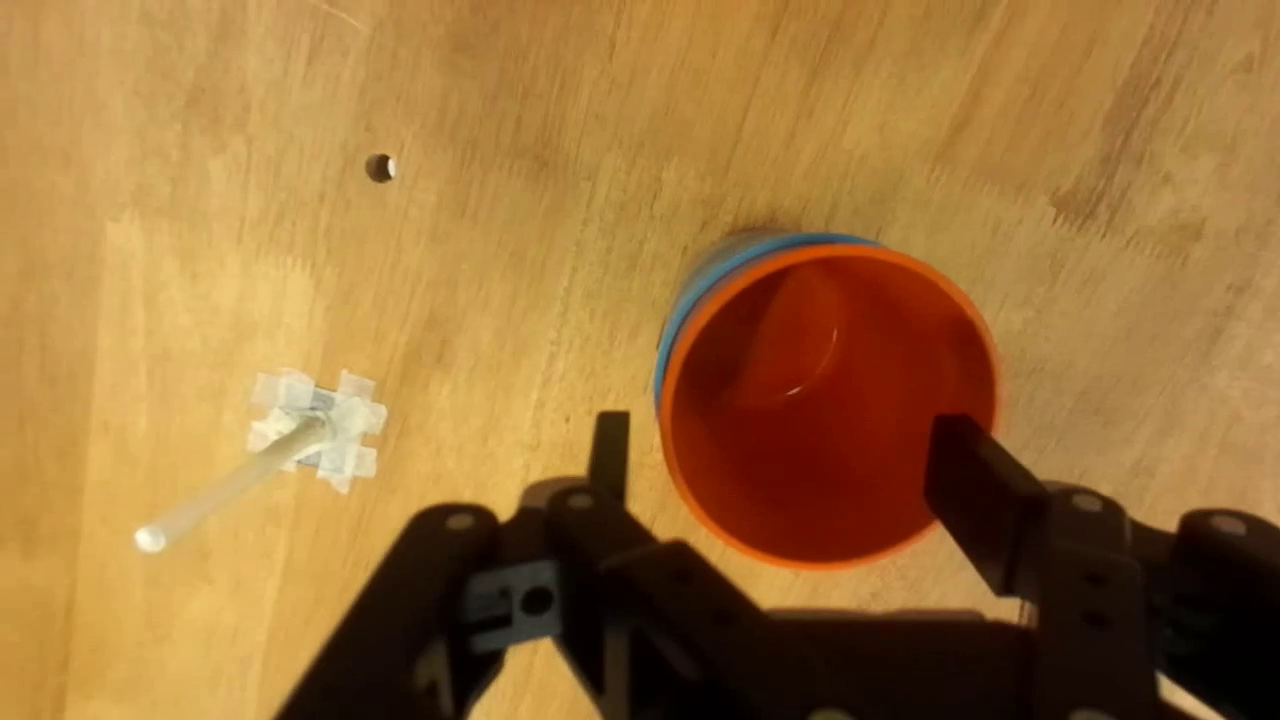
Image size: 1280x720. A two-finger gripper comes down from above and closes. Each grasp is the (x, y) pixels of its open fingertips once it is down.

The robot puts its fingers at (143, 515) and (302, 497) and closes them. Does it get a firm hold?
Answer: Yes

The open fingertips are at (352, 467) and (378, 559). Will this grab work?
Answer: No

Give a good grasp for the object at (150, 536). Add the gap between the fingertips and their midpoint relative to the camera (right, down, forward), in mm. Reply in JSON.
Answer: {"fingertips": [[142, 510], [299, 485]], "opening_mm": 46, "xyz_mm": [-119, 38, 206]}

